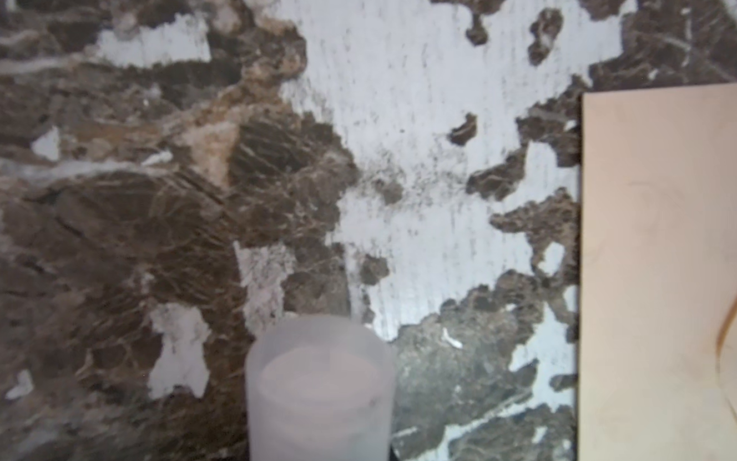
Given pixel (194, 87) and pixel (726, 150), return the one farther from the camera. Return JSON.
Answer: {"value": "pixel (726, 150)"}
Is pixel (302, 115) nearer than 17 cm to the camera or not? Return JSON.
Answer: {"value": true}
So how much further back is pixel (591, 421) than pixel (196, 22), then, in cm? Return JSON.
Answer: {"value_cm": 4.8}
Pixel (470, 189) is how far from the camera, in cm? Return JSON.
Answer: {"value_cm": 10.8}
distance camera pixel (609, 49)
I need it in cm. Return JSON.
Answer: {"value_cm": 11.7}
